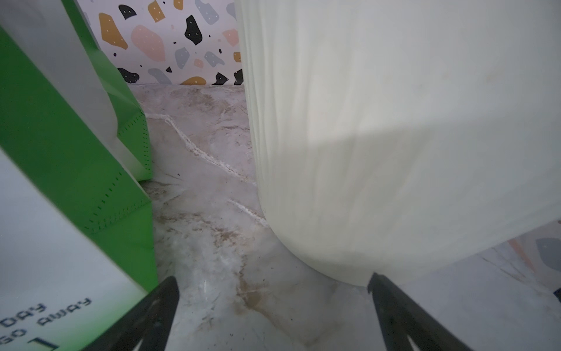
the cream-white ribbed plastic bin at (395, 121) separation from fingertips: 0.08 m
